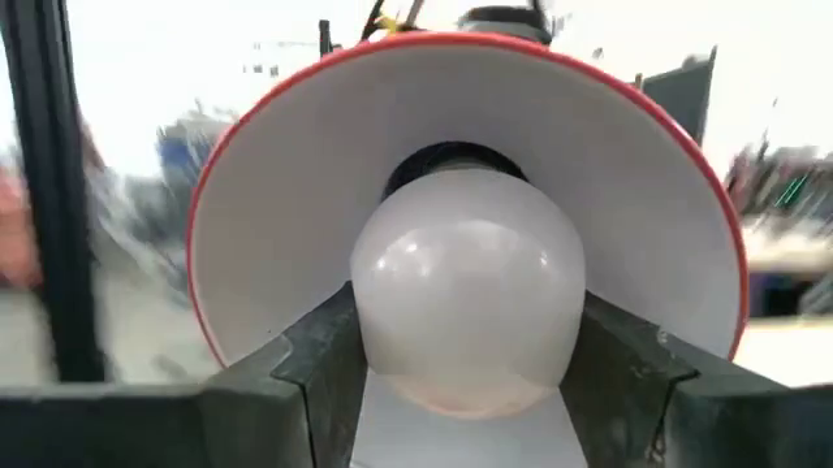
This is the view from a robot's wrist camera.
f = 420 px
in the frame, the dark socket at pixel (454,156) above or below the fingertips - above
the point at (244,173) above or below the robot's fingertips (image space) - above
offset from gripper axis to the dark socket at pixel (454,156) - left by 0.0 cm / up by 3.6 cm
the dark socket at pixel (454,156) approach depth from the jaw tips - 1.6 cm
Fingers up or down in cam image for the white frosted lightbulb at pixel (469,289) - up
